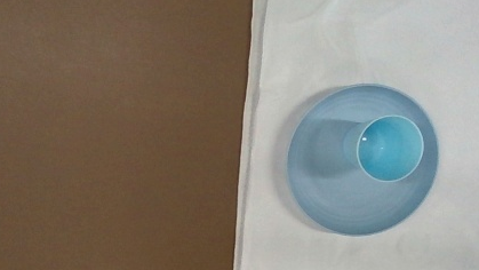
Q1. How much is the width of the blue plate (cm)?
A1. 19.5

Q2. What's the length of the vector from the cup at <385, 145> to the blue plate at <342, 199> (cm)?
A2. 9.0

